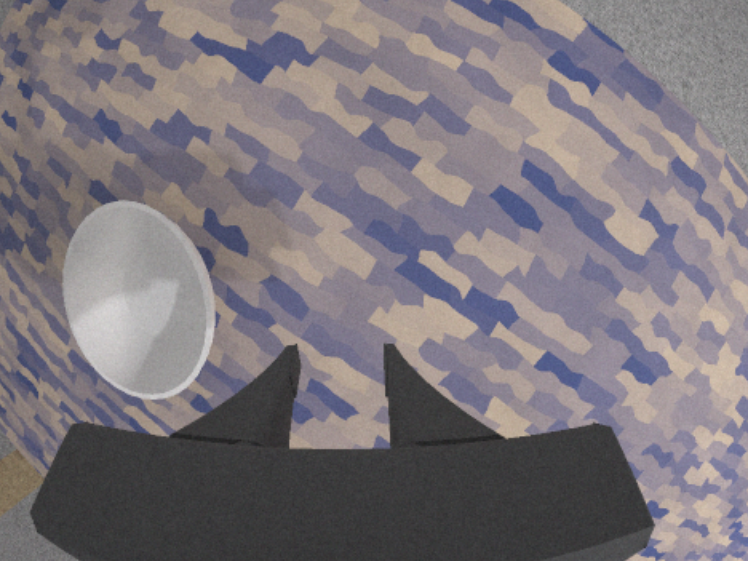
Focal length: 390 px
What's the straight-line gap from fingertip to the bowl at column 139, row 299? That's about 0.152 m.
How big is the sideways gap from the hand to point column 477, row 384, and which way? 0.066 m right, more or less.
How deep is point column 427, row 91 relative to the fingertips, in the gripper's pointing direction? Still 0.108 m.
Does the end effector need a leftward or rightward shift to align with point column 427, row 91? Confirmed: right.
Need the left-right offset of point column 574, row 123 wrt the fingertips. Something like 0.116 m right.
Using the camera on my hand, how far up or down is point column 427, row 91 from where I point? That's 0.067 m up, gripper frame.
